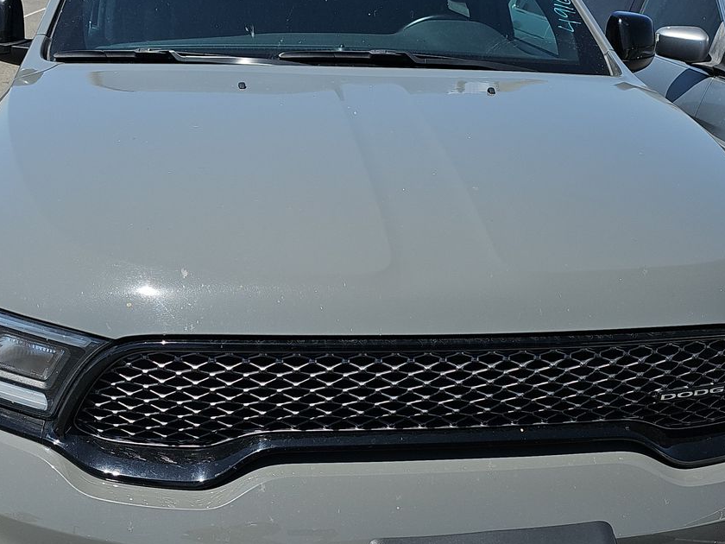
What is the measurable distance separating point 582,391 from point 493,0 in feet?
6.24

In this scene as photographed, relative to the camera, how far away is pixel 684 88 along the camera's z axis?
525cm

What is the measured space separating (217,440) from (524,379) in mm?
502

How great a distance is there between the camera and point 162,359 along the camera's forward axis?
5.21ft

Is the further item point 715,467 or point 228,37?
point 228,37

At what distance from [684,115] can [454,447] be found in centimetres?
140

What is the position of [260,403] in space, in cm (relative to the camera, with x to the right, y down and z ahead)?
(-16, 21, 158)

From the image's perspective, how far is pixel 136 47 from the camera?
2738mm

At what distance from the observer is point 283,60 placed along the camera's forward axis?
2.72 m

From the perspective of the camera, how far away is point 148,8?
2.89 meters

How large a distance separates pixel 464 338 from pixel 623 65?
1.77m

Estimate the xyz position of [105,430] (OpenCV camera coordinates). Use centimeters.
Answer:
(-41, 25, 159)

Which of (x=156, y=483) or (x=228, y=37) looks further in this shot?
(x=228, y=37)

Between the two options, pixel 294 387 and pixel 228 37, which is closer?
pixel 294 387

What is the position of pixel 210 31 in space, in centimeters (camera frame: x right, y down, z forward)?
(-43, -68, 285)

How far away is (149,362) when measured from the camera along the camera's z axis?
159 centimetres

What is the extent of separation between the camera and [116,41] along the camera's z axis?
9.07ft

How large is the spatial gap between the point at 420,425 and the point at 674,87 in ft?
13.9

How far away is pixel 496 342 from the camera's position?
5.32 ft

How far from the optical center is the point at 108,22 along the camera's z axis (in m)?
2.84

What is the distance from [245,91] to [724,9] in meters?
3.61
